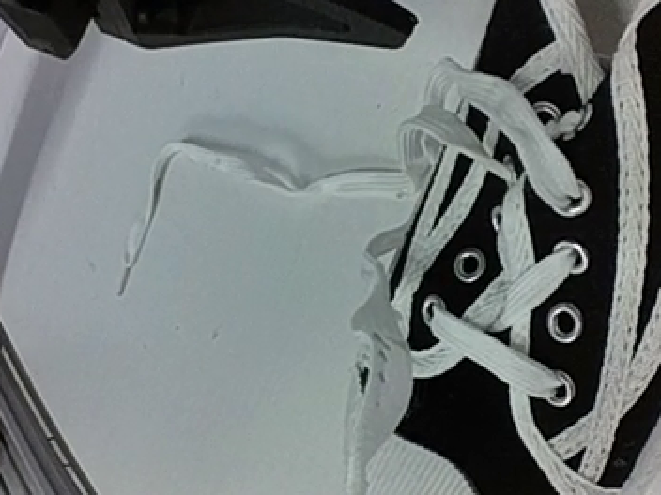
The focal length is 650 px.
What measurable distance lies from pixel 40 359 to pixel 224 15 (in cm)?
32.7

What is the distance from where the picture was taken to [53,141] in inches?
17.15

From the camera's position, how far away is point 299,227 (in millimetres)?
259

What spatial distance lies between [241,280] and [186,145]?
0.081 m

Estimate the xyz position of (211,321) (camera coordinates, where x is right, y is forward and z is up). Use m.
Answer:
(-0.054, 0.290, -0.034)

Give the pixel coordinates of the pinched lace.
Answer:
(372, 415)

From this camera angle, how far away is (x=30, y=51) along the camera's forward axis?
1.642 ft

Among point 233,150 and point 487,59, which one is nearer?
point 487,59

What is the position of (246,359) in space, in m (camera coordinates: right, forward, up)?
(-0.036, 0.271, -0.047)

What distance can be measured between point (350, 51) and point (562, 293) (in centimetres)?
15.7

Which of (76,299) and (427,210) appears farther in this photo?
(76,299)

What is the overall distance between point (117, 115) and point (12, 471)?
26.0 centimetres

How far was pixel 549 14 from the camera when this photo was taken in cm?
12.7

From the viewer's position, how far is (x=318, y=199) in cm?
25.4

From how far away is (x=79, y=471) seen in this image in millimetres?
359

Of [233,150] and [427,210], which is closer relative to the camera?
[427,210]

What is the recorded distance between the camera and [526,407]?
0.141m

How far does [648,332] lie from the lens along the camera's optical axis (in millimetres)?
121
